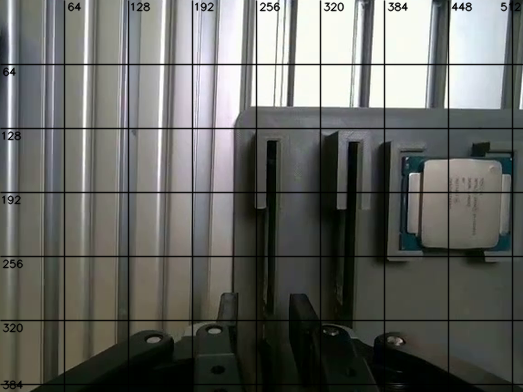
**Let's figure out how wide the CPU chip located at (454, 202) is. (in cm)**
Maybe 4.9 cm.

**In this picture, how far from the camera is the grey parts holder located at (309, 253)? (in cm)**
I'd estimate 18.3 cm.

